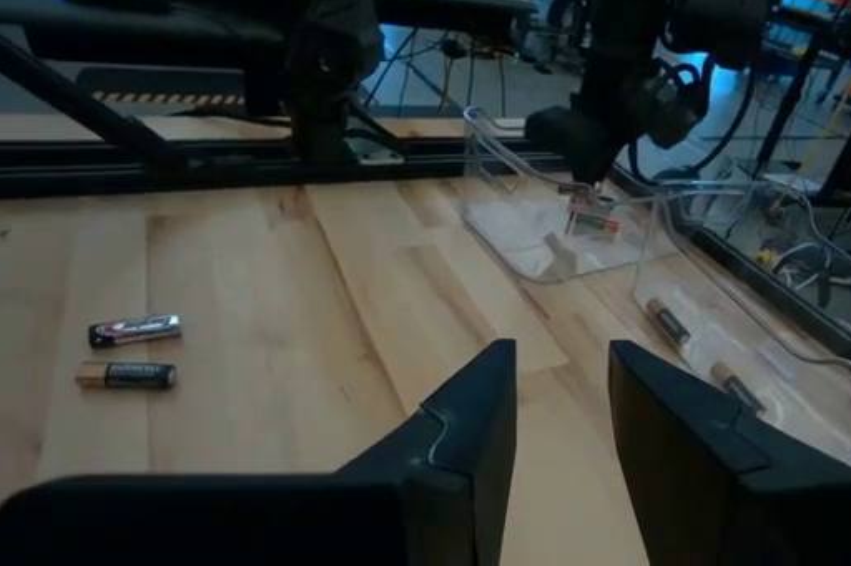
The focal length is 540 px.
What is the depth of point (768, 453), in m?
0.062
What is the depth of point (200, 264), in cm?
42.2
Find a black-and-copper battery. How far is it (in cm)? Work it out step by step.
Location: (117, 375)
Endpoints: (77, 375), (175, 375)
Span in the image = 175 - 77 = 98 px
Real span ~ 5.4 cm
Distance from the camera = focal length * real span / span in the image = 540 * 5.4 / 98 = 29.8 cm
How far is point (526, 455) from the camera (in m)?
0.334
